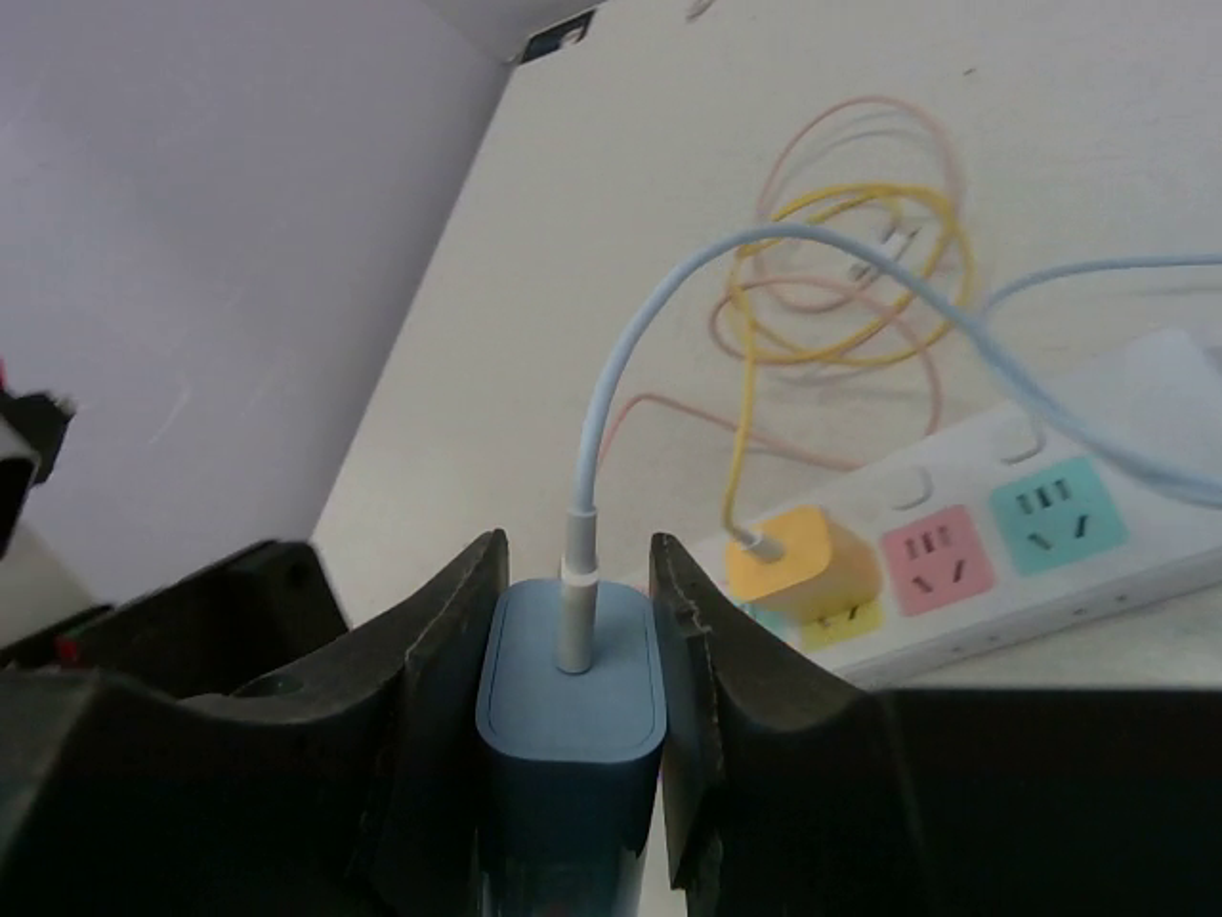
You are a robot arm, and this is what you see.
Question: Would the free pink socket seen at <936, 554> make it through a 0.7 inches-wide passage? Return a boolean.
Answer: false

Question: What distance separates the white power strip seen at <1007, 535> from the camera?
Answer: The depth is 25.7 centimeters.

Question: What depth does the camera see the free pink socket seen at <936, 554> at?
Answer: Somewhere near 27.2 centimeters.

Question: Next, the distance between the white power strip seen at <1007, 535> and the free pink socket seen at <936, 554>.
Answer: It comes to 2.5 centimeters.

